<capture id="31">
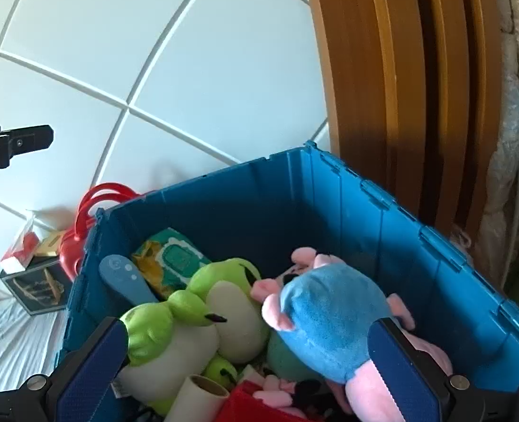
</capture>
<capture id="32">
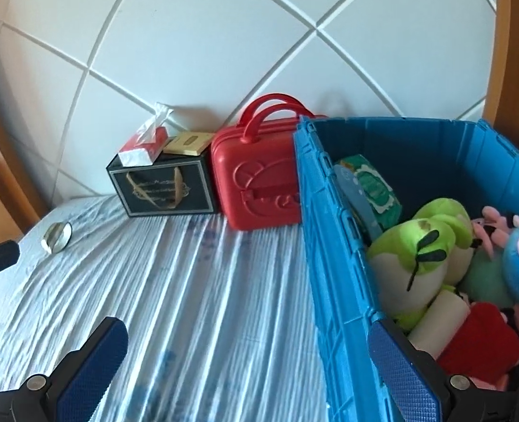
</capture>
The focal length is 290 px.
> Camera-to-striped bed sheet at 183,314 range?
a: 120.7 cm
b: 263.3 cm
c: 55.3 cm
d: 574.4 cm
c
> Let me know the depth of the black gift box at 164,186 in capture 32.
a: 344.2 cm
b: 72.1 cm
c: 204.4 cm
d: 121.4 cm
b
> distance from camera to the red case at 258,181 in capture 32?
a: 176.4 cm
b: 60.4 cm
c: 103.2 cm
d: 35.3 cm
b
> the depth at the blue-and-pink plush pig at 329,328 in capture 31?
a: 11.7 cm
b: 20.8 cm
b
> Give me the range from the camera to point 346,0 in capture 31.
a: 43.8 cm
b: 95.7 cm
a
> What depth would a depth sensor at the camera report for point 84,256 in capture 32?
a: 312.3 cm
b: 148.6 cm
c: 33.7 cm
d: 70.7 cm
d
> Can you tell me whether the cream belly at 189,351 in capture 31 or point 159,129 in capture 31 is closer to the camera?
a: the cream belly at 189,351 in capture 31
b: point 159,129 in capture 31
a
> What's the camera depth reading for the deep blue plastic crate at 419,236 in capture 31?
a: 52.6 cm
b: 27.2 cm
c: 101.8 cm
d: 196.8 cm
b
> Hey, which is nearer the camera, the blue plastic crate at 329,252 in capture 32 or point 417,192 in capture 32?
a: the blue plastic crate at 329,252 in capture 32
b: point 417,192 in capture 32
a
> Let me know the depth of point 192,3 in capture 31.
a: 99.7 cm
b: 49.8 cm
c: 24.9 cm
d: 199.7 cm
b
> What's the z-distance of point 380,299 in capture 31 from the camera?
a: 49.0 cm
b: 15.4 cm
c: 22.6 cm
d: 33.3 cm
c
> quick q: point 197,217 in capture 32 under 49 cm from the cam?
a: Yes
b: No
b
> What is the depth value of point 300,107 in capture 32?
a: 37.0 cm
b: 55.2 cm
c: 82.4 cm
b
